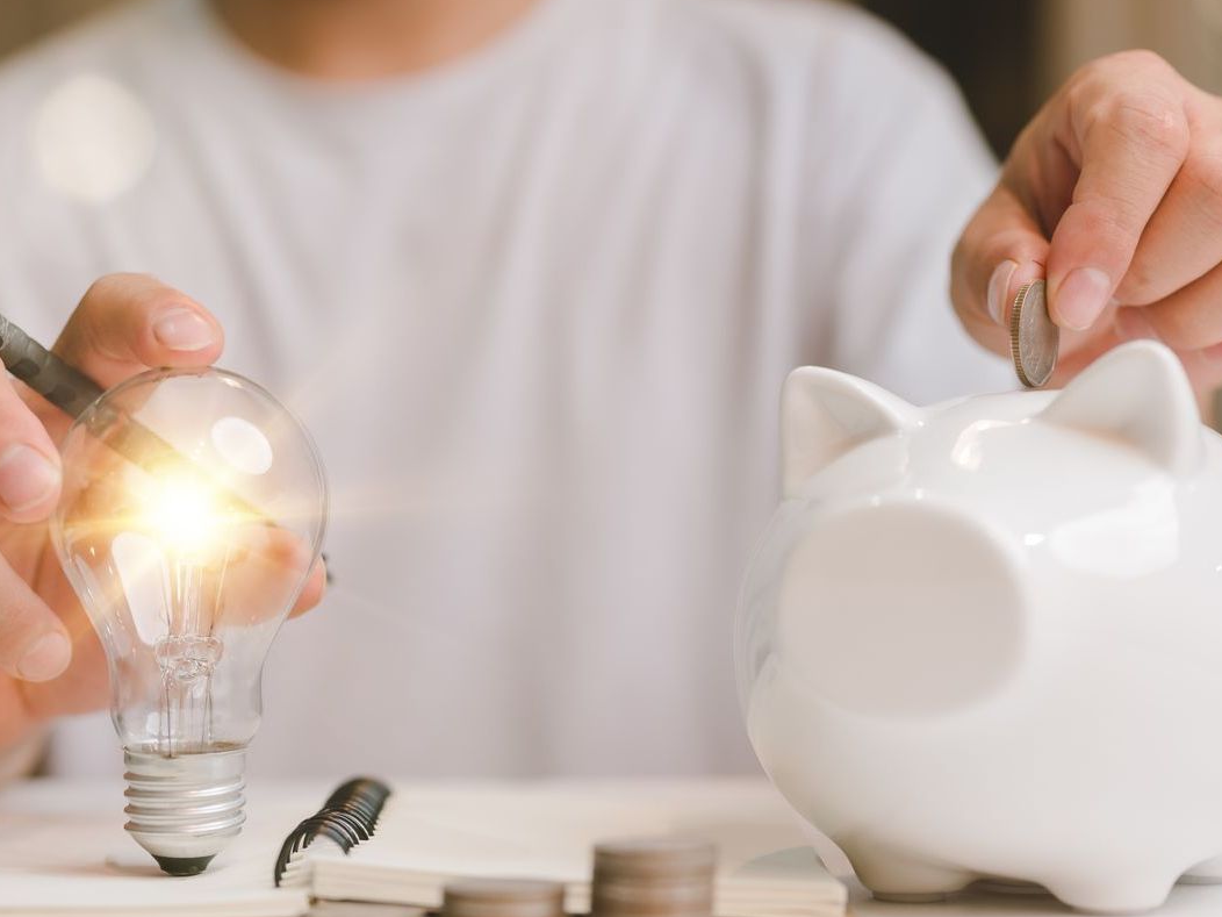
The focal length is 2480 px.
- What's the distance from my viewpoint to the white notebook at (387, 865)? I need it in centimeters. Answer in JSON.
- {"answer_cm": 49.8}
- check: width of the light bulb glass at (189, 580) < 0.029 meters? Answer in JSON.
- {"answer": false}
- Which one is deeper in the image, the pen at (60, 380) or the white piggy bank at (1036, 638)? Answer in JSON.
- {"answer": "pen"}
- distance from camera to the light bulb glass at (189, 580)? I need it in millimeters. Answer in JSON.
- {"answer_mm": 547}
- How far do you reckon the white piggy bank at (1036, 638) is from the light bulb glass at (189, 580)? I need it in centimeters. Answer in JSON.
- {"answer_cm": 19.1}
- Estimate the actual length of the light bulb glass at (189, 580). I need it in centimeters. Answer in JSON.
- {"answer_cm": 10.9}
